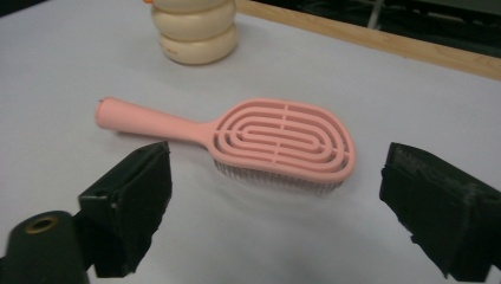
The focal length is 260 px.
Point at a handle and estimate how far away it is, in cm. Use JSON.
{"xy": [122, 116], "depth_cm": 22.3}
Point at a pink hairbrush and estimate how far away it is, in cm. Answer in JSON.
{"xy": [275, 139], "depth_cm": 20.1}
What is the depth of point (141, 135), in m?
0.250
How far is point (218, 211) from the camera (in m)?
0.197
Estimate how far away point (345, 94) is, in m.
0.283
